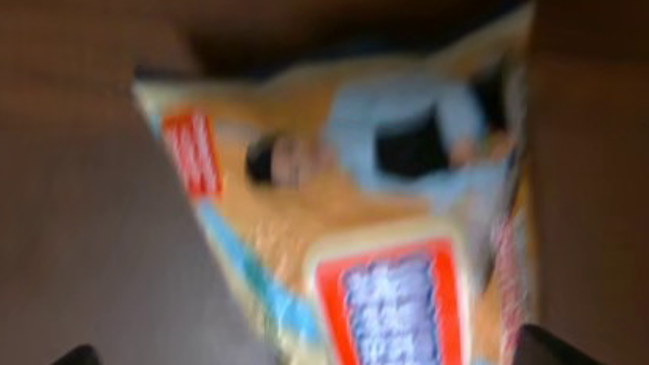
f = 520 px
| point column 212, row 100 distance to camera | 160 mm. |
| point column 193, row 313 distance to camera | 216 mm. |
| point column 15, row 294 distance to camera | 218 mm. |
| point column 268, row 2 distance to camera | 191 mm. |
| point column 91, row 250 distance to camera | 213 mm. |
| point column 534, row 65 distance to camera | 191 mm. |
